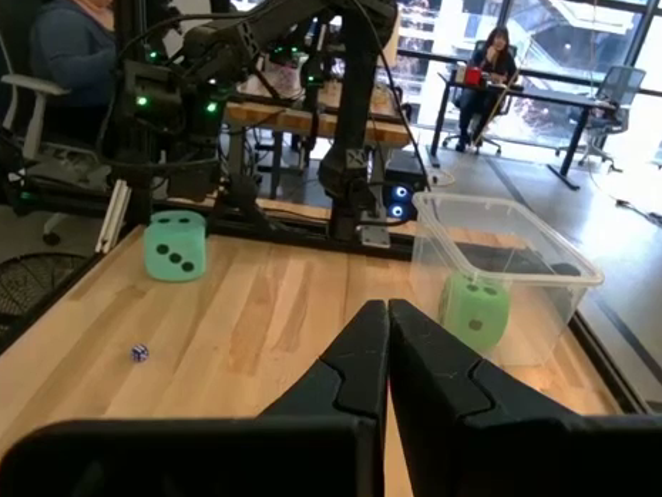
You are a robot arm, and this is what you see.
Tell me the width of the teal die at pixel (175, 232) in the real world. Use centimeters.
Roughly 8.1 cm
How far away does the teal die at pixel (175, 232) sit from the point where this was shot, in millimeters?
Roughly 658 mm
